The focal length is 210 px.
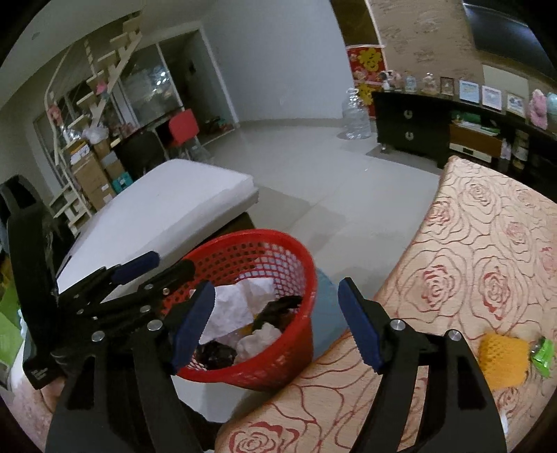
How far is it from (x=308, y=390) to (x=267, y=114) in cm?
311.8

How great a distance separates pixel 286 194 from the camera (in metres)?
1.26

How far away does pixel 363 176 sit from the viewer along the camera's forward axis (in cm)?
116.4

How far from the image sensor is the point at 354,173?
121.4 cm

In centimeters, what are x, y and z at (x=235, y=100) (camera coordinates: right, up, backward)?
(-68.3, 213.4, -306.7)

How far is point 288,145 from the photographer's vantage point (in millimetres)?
1906

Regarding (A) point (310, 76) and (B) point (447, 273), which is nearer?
(B) point (447, 273)

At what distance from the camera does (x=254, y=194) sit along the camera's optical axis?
1.844 ft

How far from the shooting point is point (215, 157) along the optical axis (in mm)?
2403

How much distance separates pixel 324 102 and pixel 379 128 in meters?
0.99

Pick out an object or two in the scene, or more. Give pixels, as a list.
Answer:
- yellow foam-net sleeve [501, 355]
- rose-patterned beige tablecloth [487, 251]
- green shiny wrapper [541, 354]

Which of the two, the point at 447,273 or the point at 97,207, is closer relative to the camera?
the point at 447,273

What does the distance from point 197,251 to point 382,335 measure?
27.6 cm

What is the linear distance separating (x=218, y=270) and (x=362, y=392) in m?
0.26

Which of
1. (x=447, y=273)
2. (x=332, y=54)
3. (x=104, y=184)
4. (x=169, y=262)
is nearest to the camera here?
(x=447, y=273)

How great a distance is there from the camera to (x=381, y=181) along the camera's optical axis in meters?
1.08

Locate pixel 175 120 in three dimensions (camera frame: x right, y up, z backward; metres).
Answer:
(-1.074, 1.153, -1.895)

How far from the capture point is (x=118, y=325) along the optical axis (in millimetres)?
91
